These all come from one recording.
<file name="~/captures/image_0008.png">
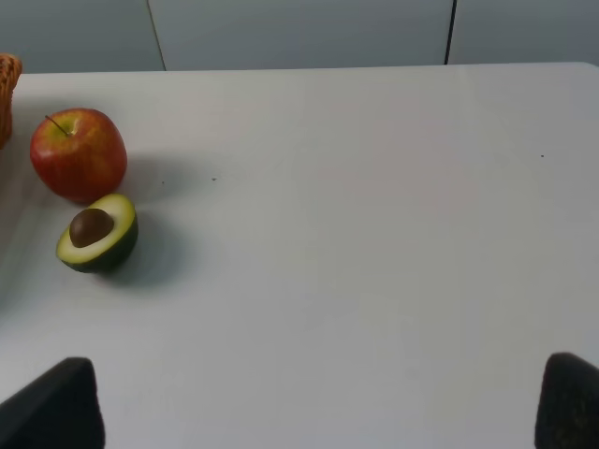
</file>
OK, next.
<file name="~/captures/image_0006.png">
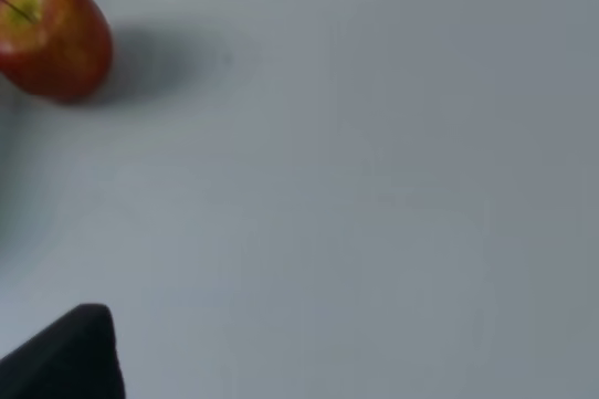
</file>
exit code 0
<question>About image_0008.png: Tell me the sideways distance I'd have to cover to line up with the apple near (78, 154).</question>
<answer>7.5 inches left</answer>
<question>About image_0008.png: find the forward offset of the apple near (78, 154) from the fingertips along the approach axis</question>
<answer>~14.9 inches</answer>
